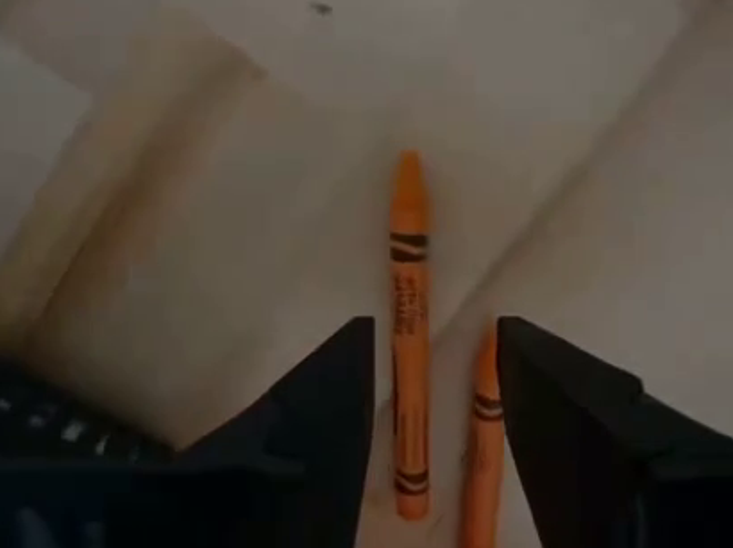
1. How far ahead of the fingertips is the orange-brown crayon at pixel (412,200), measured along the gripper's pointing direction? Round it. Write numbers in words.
One inch
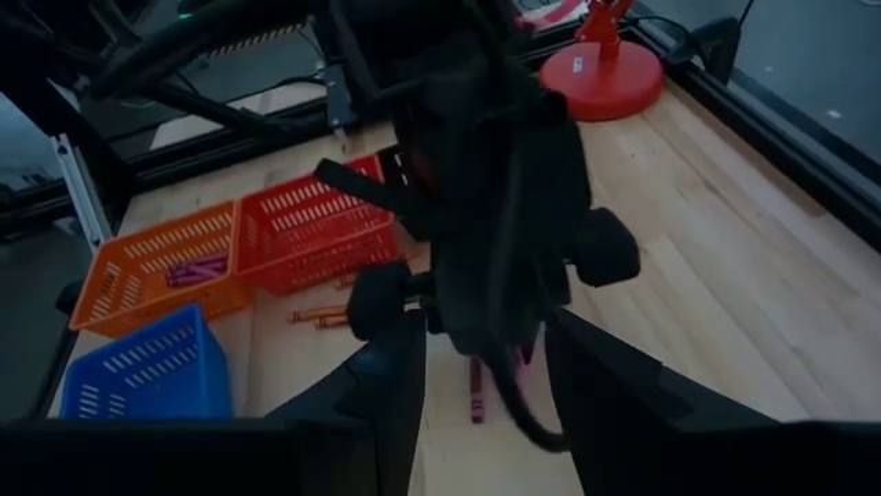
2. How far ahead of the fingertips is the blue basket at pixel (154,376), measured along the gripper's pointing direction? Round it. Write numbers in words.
Nine inches
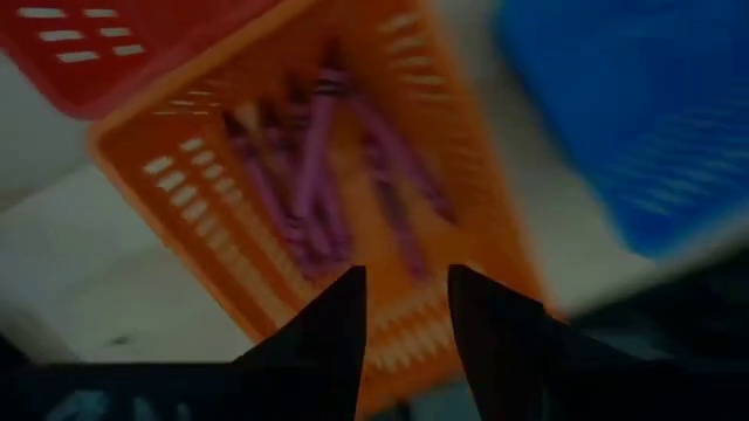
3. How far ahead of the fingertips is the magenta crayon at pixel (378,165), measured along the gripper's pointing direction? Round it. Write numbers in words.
Three inches
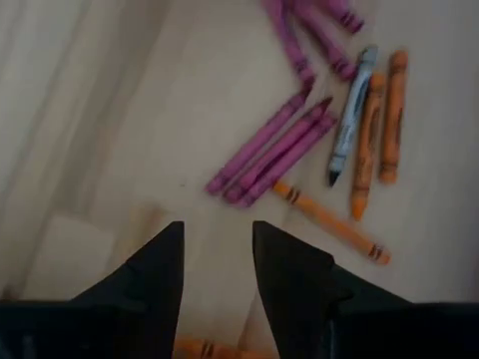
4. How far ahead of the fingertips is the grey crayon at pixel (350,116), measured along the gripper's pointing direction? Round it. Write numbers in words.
Four inches
